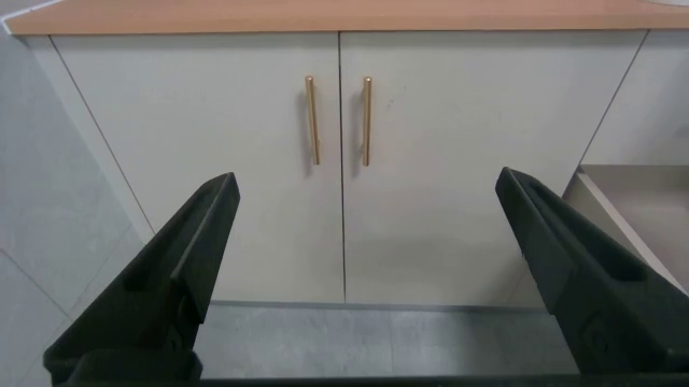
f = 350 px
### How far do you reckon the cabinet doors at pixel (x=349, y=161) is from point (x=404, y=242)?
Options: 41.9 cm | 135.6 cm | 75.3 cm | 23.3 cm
23.3 cm

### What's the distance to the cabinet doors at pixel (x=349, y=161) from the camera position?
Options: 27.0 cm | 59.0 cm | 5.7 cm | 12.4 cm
59.0 cm

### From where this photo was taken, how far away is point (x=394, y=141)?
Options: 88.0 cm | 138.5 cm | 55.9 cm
55.9 cm

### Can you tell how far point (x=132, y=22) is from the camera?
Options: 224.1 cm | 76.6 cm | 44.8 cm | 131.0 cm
44.8 cm

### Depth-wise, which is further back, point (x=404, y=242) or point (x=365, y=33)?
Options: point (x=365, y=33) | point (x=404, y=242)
point (x=404, y=242)

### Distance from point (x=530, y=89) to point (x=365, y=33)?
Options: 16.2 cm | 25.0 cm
25.0 cm

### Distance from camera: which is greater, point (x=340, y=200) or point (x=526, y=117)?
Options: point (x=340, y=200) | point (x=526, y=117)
point (x=340, y=200)

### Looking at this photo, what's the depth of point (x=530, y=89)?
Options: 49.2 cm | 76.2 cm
49.2 cm

